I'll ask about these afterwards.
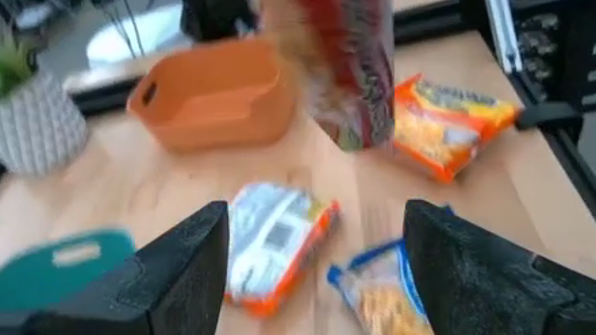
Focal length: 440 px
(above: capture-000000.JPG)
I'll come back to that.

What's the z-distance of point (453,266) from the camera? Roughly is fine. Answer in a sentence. Point (453,266) sits about 0.08 m away.
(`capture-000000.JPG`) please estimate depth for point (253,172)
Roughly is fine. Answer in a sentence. Point (253,172) sits about 0.52 m away.
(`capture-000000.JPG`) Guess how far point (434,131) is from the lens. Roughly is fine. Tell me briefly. Close to 0.44 m.
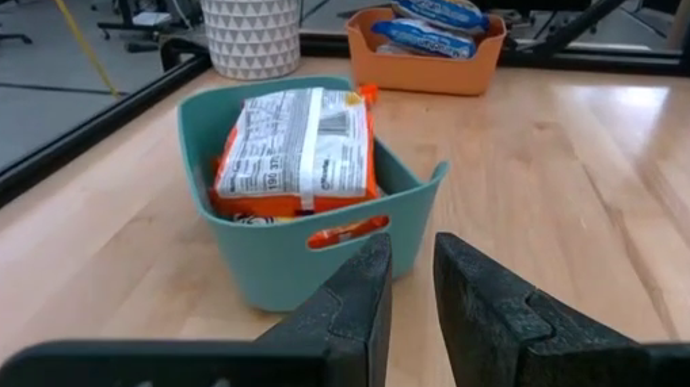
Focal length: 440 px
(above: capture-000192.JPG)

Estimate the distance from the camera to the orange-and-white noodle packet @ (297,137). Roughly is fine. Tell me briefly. Roughly 0.31 m.
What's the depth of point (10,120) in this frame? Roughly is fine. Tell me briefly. Close to 2.78 m.
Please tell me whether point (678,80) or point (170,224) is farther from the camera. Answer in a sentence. Point (678,80) is deeper.
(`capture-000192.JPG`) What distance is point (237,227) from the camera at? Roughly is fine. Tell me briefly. Approximately 0.23 m.
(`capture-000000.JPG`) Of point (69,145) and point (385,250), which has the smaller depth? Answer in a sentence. Point (385,250) is closer to the camera.
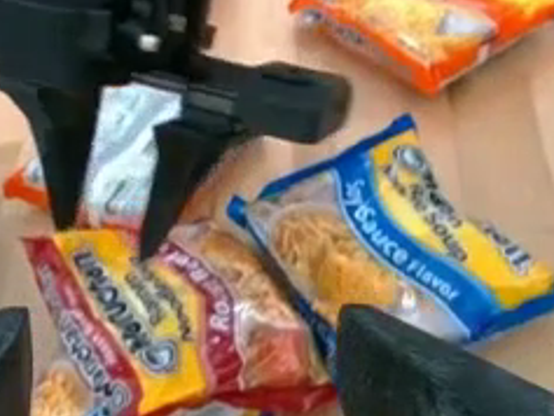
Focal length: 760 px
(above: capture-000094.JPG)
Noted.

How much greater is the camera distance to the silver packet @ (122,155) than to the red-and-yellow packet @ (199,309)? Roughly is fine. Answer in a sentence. The silver packet @ (122,155) is 0.10 m farther back.
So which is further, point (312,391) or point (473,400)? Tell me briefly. Point (312,391), by depth.
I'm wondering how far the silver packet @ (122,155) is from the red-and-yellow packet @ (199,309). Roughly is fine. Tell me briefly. approx 0.14 m
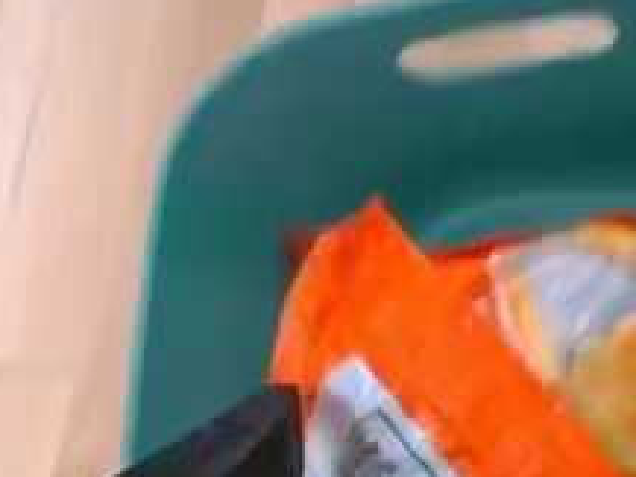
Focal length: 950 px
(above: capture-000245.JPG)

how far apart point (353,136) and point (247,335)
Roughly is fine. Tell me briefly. roughly 0.05 m
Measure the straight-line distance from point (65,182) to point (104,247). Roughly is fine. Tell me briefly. Approximately 0.03 m.
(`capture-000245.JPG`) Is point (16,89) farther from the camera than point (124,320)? Yes
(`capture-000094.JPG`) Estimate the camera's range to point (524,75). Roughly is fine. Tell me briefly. 0.51 m.
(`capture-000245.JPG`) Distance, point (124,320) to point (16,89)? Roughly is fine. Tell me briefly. Estimated: 0.11 m.
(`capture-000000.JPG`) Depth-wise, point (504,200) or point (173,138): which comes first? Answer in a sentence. That's point (504,200).
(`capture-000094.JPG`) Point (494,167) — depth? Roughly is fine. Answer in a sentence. Point (494,167) sits about 0.46 m away.
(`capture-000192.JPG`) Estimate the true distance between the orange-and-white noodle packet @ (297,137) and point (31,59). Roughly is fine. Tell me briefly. Roughly 4.57 m in a straight line.
